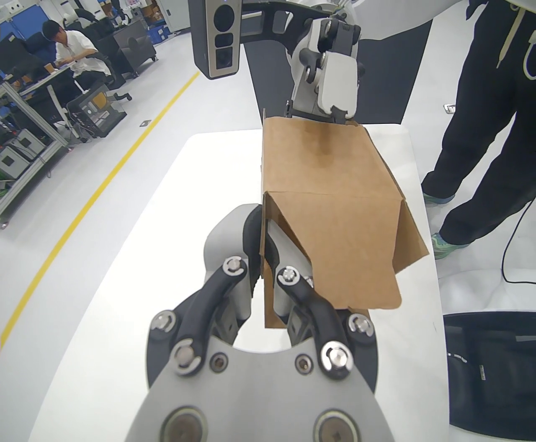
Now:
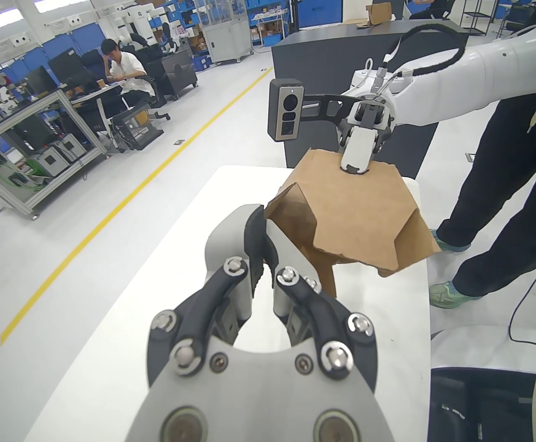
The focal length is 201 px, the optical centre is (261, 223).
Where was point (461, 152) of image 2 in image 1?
[439, 104]
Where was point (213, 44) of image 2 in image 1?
[169, 12]
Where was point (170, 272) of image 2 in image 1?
[150, 258]
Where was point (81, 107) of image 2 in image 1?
[32, 98]
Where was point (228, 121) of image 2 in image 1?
[196, 94]
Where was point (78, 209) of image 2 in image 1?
[48, 210]
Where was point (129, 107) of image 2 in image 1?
[84, 90]
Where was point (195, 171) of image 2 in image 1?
[167, 153]
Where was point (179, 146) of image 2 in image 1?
[145, 127]
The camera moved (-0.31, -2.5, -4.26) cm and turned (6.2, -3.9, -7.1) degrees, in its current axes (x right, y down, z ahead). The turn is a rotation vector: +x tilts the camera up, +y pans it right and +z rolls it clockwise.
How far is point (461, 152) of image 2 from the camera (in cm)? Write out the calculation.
Match in image 1: (439, 104)
Lens distortion: too large to triangulate
Estimated depth ≈ 145.8 cm
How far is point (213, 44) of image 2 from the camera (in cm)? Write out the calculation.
Match in image 1: (169, 12)
Lens distortion: too large to triangulate
Estimated depth ≈ 489.8 cm
